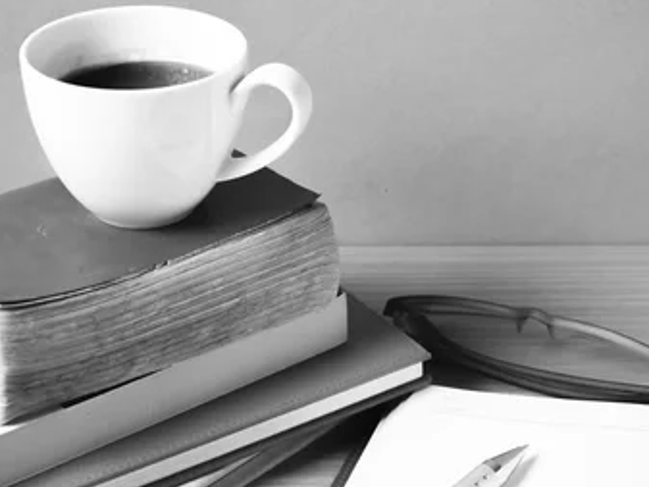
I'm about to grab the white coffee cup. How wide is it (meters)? 0.107 m.
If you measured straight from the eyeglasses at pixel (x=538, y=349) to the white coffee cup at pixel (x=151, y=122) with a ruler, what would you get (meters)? 0.223 m.
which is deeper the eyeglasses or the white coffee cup The eyeglasses.
